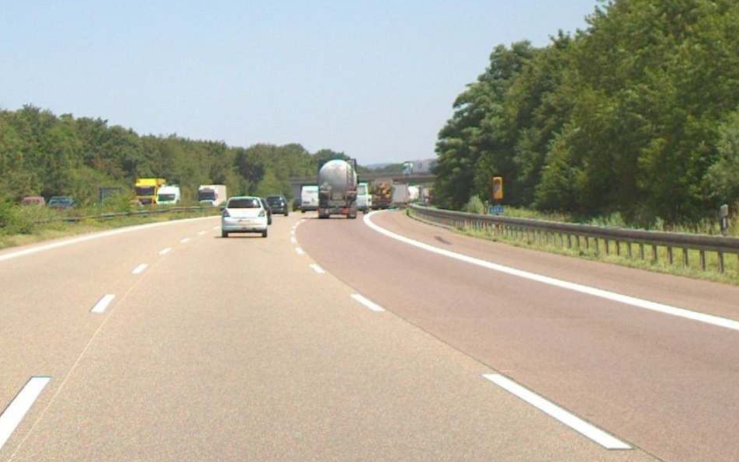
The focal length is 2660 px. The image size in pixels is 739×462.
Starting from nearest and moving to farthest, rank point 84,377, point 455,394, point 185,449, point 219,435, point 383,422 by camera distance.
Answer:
point 185,449
point 219,435
point 383,422
point 455,394
point 84,377

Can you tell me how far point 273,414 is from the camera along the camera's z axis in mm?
18752

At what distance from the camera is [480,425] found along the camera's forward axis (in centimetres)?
1807

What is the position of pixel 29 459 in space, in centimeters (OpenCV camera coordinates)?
(-199, 133, 1552)

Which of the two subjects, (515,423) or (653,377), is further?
(653,377)

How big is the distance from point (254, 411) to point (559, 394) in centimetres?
276

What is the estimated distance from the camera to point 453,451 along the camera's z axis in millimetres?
16226

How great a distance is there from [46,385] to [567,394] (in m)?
4.14

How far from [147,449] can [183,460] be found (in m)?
0.66

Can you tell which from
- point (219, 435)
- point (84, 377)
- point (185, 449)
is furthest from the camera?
point (84, 377)

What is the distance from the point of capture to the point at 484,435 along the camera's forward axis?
1728cm

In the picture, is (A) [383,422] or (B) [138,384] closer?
(A) [383,422]

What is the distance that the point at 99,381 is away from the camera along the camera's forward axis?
2216cm

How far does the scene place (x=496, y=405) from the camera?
1973 cm

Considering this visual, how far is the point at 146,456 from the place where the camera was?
1577 centimetres

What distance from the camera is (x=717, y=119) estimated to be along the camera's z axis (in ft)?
264

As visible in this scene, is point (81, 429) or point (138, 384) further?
point (138, 384)

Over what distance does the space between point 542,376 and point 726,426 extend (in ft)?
16.0

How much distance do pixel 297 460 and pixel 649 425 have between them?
3632 millimetres

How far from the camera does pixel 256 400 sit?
789 inches

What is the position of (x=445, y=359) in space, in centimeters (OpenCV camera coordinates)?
(71, 121, 2531)

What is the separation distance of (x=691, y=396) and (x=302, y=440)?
468 centimetres

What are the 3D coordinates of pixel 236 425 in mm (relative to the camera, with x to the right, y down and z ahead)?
(-901, 1304, 17961)
